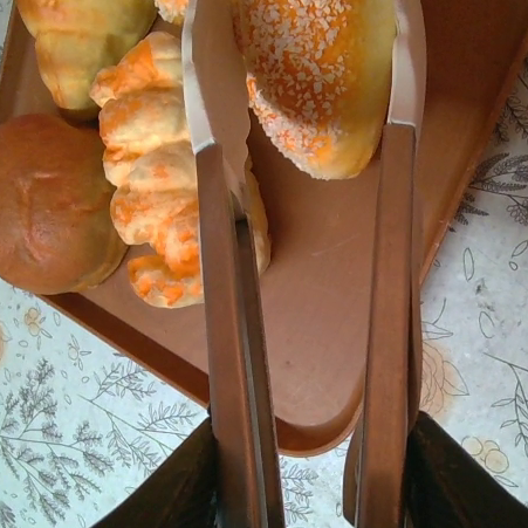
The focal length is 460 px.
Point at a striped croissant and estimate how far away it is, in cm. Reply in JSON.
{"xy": [169, 185], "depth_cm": 17.7}
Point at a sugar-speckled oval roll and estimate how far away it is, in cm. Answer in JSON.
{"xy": [309, 68], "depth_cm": 13.9}
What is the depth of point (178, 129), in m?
0.178
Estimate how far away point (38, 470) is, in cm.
29.0
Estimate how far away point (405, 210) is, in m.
0.089
